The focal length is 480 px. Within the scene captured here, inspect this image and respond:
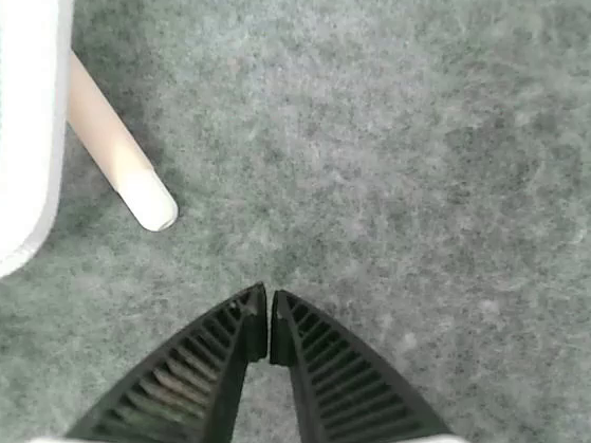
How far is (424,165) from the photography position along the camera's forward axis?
14.3 centimetres

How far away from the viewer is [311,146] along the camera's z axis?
14.4 cm

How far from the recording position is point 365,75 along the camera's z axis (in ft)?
0.475

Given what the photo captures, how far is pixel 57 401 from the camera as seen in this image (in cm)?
13.9

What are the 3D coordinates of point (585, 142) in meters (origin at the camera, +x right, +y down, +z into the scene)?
(0.087, -0.024, 0.142)

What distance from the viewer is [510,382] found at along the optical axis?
137 millimetres

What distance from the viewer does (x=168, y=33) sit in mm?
147

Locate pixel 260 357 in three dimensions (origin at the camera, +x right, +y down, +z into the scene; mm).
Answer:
(-9, 37, 128)

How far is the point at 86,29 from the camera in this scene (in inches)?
5.65

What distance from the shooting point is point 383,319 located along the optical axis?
140mm

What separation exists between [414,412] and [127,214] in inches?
3.87

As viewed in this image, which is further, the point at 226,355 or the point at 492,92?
the point at 492,92

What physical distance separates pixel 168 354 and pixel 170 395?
0.040 ft

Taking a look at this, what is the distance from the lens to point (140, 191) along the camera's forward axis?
13.5cm

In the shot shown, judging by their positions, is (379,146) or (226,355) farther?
(379,146)

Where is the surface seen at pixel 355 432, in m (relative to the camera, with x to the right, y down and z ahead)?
(0.011, 0.037, 0.084)

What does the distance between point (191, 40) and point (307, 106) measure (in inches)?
1.59

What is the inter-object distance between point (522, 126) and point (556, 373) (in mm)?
74

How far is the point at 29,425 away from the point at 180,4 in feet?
0.428

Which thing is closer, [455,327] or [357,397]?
[357,397]

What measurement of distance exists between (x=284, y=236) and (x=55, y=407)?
82mm
